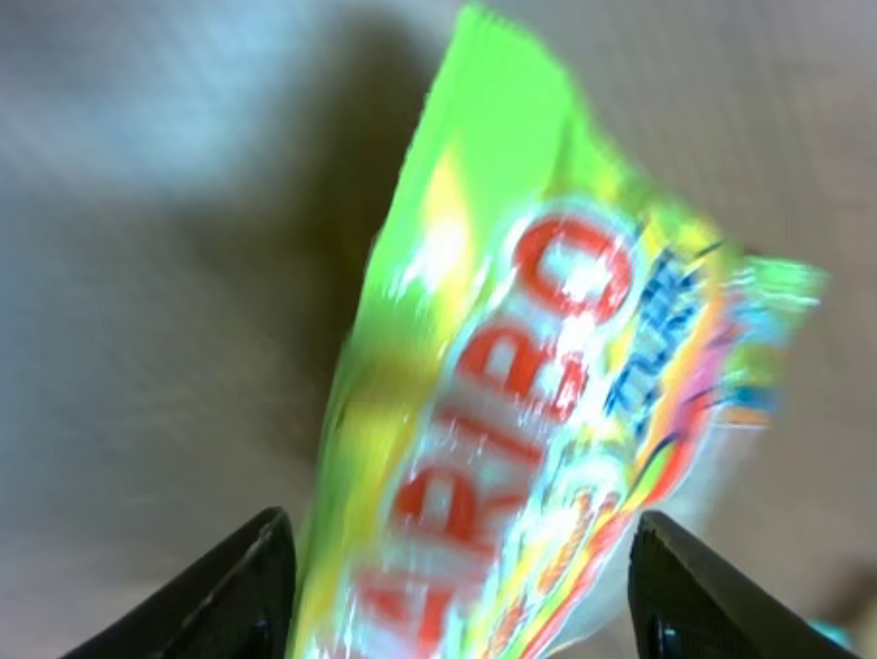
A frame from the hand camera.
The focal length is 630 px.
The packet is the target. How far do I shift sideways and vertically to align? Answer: 1.7 cm to the right and 1.7 cm up
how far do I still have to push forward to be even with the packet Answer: 2.3 cm
